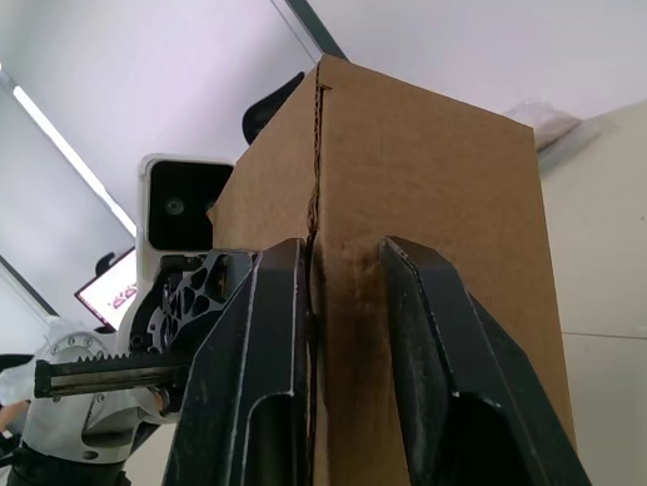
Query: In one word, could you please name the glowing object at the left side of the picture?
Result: Screen
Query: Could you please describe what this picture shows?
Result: A pair of black gripper jaws is positioned at a brown cardboard box, with a robot arm, a lit screen and pale surfaces in the background.
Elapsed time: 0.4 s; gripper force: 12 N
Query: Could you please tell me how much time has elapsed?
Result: 0.4 s
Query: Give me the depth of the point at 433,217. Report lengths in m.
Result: 0.117 metres
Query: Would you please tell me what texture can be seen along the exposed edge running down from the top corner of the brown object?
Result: Corrugated, wavy layers
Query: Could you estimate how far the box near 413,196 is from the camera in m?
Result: 0.114 metres
